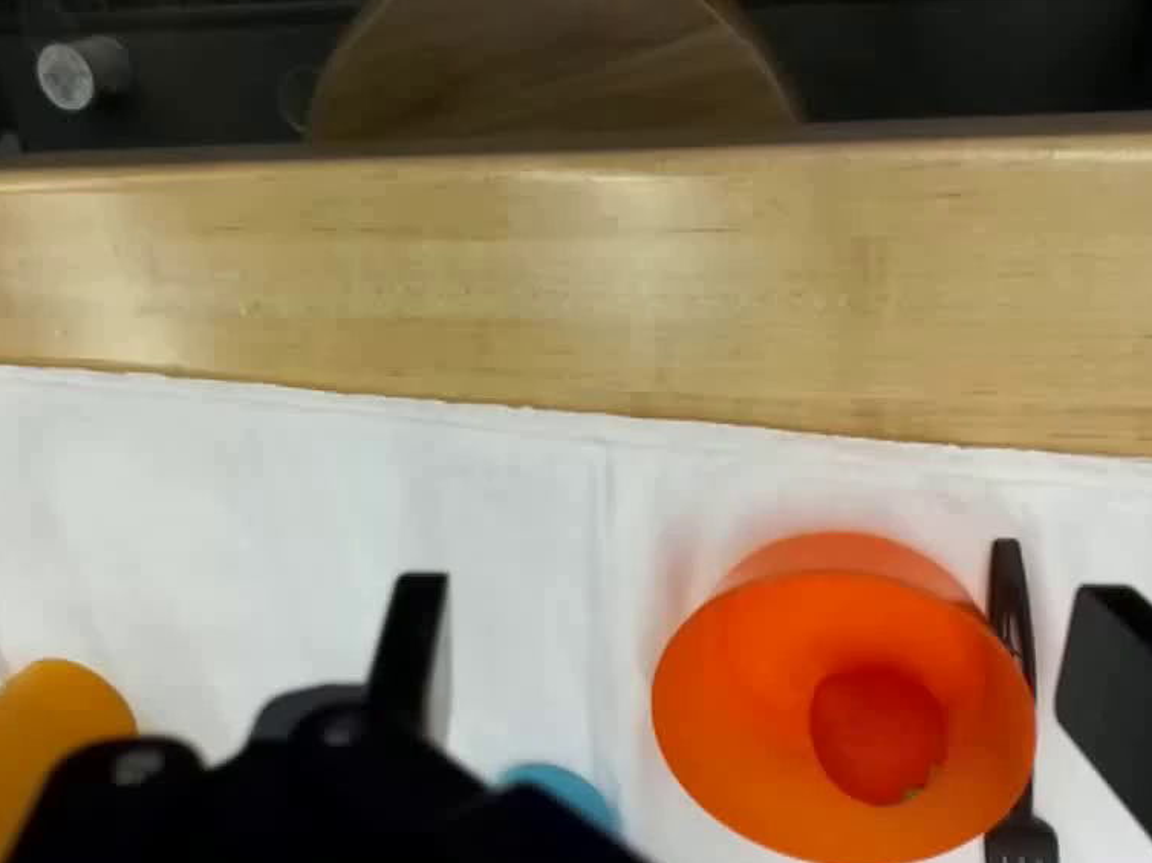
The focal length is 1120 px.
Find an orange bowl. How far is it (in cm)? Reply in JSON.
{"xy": [839, 687], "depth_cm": 39.0}
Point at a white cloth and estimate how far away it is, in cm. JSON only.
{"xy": [179, 522], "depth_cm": 46.0}
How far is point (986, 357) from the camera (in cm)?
34.5
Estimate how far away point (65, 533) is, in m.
0.477
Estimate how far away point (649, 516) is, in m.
0.401
